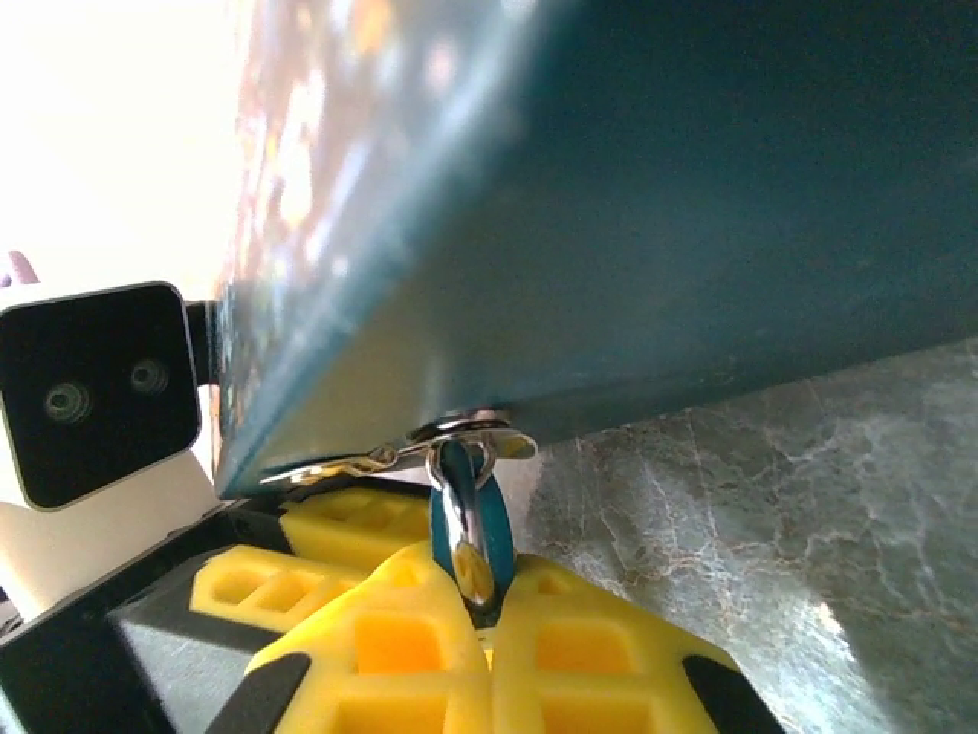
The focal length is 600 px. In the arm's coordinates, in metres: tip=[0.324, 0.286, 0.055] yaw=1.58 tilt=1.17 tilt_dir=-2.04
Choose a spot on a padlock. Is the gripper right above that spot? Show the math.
Padlock: pixel (454, 528)
Spot straight below the gripper: (679, 552)
Error right in the image ≈ 0.008 m (as if seen from straight overhead; perspective puts the point's pixel left of the landing spot)
Error up in the image ≈ 0.013 m
Image right, in the arm's axes = (cos(yaw), sin(yaw)) = (cos(1.58), sin(1.58)) = (-0.009, 1.000)
Image up, in the arm's axes = (-sin(yaw), cos(yaw)) = (-1.000, -0.009)
Move = error right × image right + error up × image up = 0.008 × (-0.009, 1.000) + 0.013 × (-1.000, -0.009) = (-0.013, 0.008) m
Target = tip + move = (0.324, 0.286) + (-0.013, 0.008) = (0.311, 0.294) m
Distance to move = √((-0.013)² + 0.008²) = 0.015 m
Lined up (within 0.02 m)? 0.015 < 0.02, so yes
